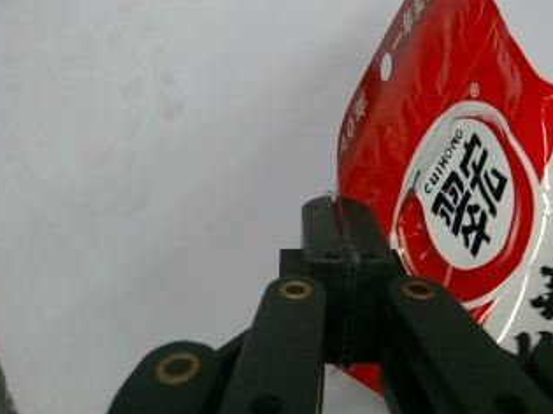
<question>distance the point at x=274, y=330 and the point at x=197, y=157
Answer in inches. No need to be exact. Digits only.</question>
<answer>5</answer>
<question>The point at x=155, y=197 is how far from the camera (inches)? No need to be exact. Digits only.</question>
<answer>7</answer>
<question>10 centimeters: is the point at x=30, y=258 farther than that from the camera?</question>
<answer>yes</answer>
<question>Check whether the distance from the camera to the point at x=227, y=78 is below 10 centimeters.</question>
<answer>no</answer>
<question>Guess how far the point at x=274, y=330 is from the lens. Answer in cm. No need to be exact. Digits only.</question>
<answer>6</answer>
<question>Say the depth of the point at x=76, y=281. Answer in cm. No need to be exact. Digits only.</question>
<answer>17</answer>
